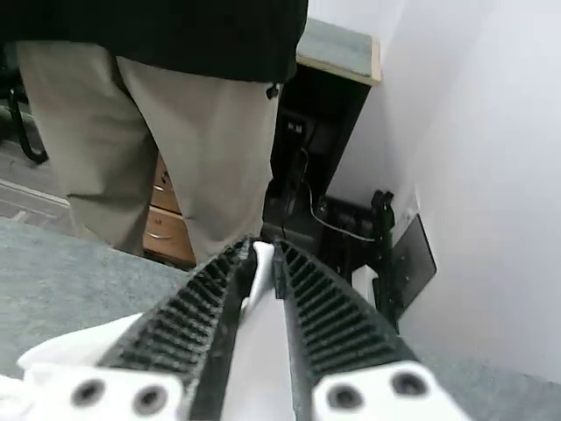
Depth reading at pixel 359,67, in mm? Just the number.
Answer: 1221
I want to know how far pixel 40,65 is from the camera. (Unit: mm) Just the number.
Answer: 539
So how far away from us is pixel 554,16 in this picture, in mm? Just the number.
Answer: 796
